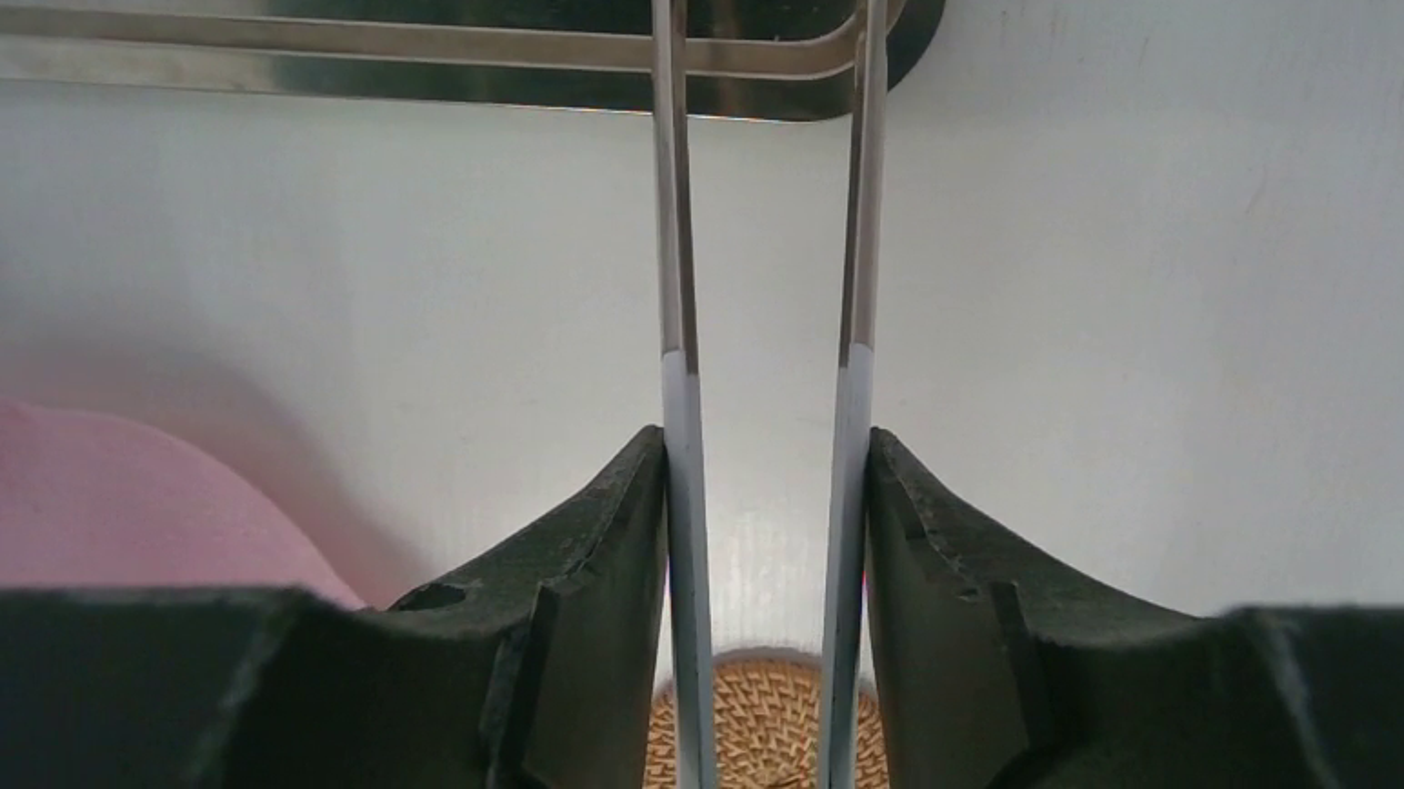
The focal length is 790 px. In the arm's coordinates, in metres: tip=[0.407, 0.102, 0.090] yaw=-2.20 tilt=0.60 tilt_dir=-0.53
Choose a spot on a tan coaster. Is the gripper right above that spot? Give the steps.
Tan coaster: pixel (762, 688)
Going straight down, the gripper lands at: (790, 329)
Gap right in the image ≈ -0.008 m
Gap up in the image ≈ -0.121 m
Image right, in the arm's axes = (cos(yaw), sin(yaw)) = (cos(-2.20), sin(-2.20)) = (-0.589, -0.808)
Image up, in the arm's axes = (-sin(yaw), cos(yaw)) = (0.808, -0.589)
Move = gap right × image right + gap up × image up = -0.008 × (-0.589, -0.808) + (-0.121) × (0.808, -0.589) = (-0.093, 0.078) m
Goal = tip + move = (0.407, 0.102) + (-0.093, 0.078) = (0.314, 0.180) m
Distance to move = √((-0.093)² + 0.078²) = 0.121 m
Lined up (within 0.02 m)? 0.121 ≥ 0.02, so no
